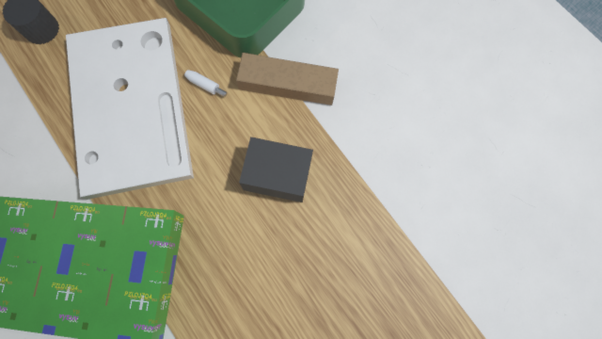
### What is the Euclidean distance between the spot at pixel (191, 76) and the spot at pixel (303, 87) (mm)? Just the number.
105

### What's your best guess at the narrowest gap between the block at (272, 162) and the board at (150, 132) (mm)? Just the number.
46

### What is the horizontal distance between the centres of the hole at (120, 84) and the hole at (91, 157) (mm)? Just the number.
71

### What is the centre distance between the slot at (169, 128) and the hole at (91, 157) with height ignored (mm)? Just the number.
71

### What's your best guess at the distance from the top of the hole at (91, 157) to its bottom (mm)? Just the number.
9

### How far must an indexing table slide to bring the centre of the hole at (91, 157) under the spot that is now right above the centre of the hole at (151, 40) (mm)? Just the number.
122

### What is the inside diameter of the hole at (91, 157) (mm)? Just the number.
12

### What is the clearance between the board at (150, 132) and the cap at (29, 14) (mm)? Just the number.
17

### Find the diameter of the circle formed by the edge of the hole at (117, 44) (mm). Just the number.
10

